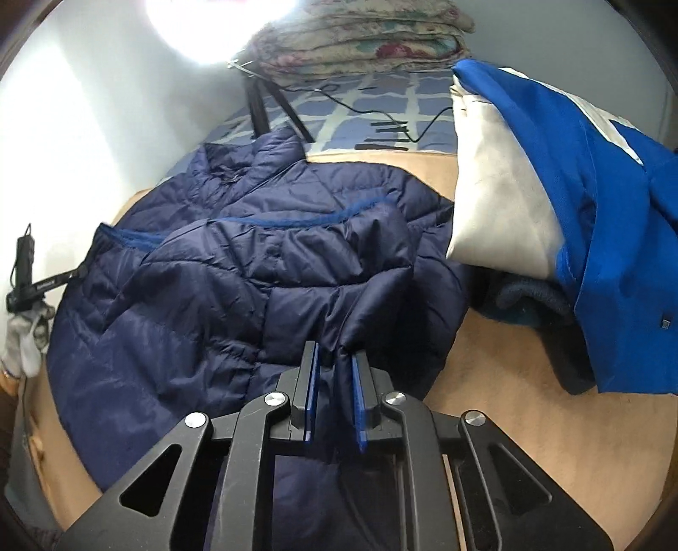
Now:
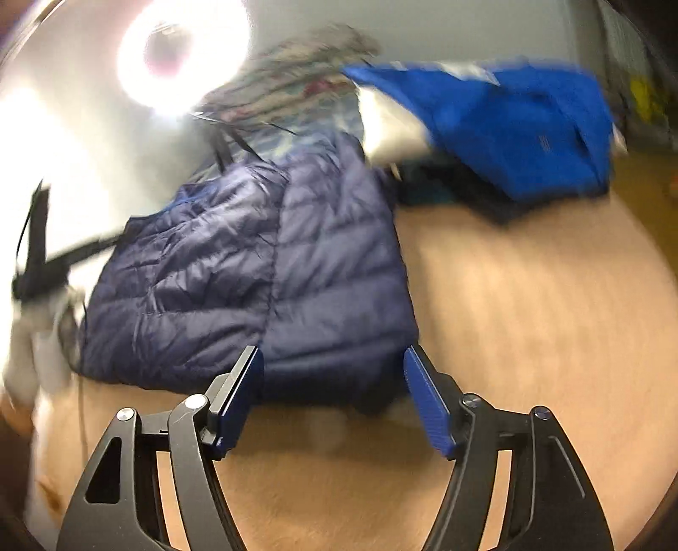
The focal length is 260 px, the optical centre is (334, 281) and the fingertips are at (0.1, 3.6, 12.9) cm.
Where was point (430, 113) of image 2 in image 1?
[582, 226]
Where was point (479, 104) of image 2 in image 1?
[640, 246]
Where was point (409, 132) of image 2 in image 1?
[533, 236]
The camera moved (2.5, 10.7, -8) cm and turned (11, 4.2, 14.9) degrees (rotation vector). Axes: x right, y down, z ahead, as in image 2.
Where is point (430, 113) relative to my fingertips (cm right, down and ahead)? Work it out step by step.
Same point in image 1: (582, 226)
Lens distortion: too large to triangulate
Depth ≈ 18.3 cm
Right of the camera ≈ 8.5 cm
Down from the camera ≈ -14.9 cm
From the fingertips = (right, down, depth) − fingertips = (8.5, -14.9, 18.3) − (0.1, 3.6, 12.9) = (8.4, -18.5, 5.4) cm
If I closed now, would that point be between the fingertips? no
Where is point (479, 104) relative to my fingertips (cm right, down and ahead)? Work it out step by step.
Same point in image 1: (640, 246)
Lens distortion: too large to triangulate
Depth ≈ 17.1 cm
Right of the camera ≈ 13.5 cm
Down from the camera ≈ -16.5 cm
From the fingertips = (right, down, depth) − fingertips = (13.5, -16.5, 17.1) − (0.1, 3.6, 12.9) = (13.4, -20.1, 4.2) cm
If I closed now, would that point be between the fingertips? no
